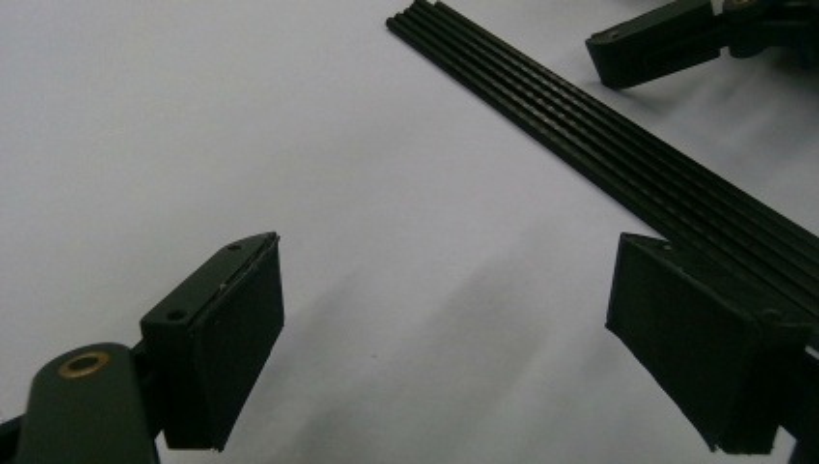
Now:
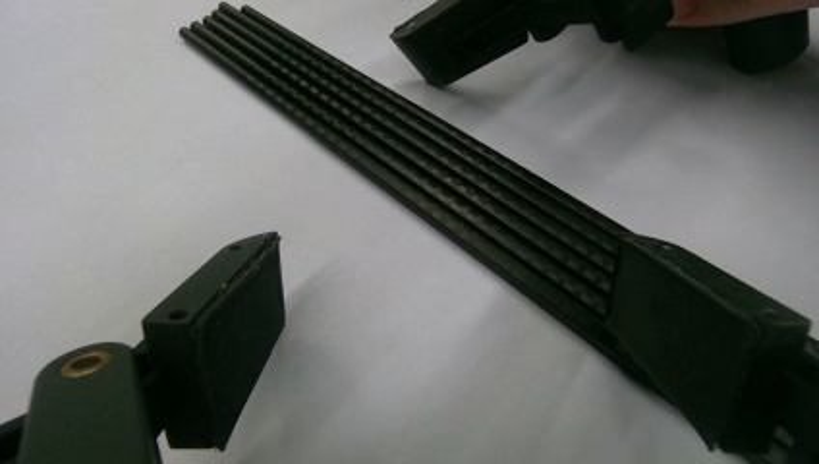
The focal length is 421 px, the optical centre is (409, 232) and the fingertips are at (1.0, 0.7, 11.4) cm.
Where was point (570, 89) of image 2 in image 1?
[729, 99]
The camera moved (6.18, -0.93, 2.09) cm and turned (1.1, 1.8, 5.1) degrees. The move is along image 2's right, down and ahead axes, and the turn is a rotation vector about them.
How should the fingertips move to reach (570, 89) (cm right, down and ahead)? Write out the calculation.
Same point in image 1: (729, 99)
Lens distortion: small
With the camera's turn undone = (729, 99) rotated by (-1.1, -1.8, -5.1) degrees = (694, 84)
Parallax in x = 694 − 570 = 124 px
Pixels from centre = 694 − 409 = 285 px
Depth = (focal length × move right − pixels from centre × move ahead) ÷ parallax = (421 × 6.18 − 285 × 2.09) ÷ 124 = (2601.78 − 595.65) ÷ 124 = 2006.13 ÷ 124 = 16.2 cm
Right of the camera = (x − centre x) × depth ÷ focal length = (570 − 409) × 16.2 ÷ 421 = 6.2 cm
Down from the camera = (y − centre y) × depth ÷ focal length = (89 − 232) × 16.2 ÷ 421 = -5.5 cm
From the fingertips = (right, down, depth) − fingertips = (6.2, -5.5, 16.2) − (1.0, 0.7, 11.4) = (5.2, -6.2, 4.8) cm
Would closing now pinch that exact spot? no
